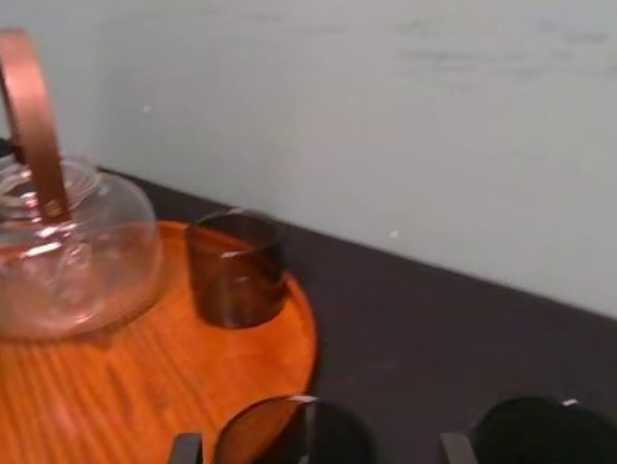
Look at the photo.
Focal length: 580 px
(1) Which is closer: the surface at (433, 250), the surface at (391, 311)?
Solution: the surface at (391, 311)
(2) What's the range from the camera to the surface at (576, 87)? Use mm. No need to be exact.
Solution: 385 mm from the camera.
(3) State how much farther from the camera the surface at (452, 86) is than the surface at (177, 361). Use mm. No need to be exact.
Solution: It's 74 mm farther away.
(4) How much distance separates the camera from the surface at (492, 89)? Use mm. No need to be exact.
Solution: Roughly 415 mm from the viewpoint.
(5) Between the surface at (177, 361) and the surface at (576, 87), what's the distance? Use mm. No need to be exact.
Solution: Best guess: 309 mm.
(6) Where along the depth axis is the surface at (337, 48), counting from the camera? Use mm. No need to be exact.
Solution: 471 mm from the camera.
(7) How far would I have to move to get from the surface at (433, 250) to the surface at (391, 311) in a straight line? Use mm. No need to be exact.
Solution: Just about 93 mm.
